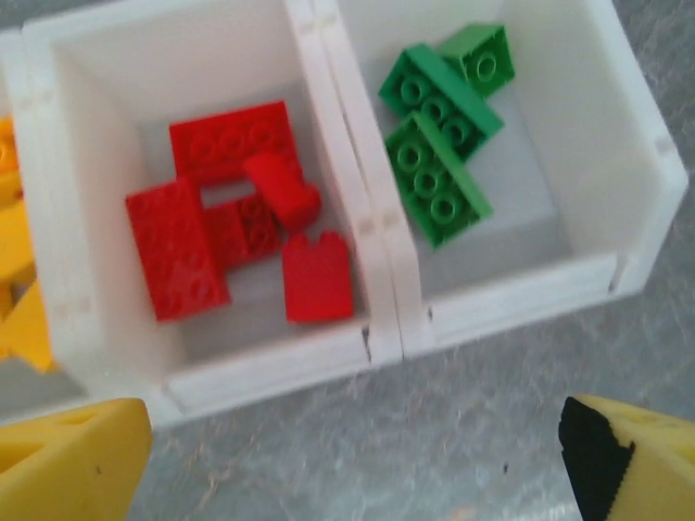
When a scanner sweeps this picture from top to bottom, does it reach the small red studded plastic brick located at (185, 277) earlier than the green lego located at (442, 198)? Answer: no
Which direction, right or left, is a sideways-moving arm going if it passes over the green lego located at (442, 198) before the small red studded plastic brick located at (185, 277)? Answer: left
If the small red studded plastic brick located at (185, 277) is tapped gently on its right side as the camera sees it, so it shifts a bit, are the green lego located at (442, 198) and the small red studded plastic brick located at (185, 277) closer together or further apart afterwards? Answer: further apart
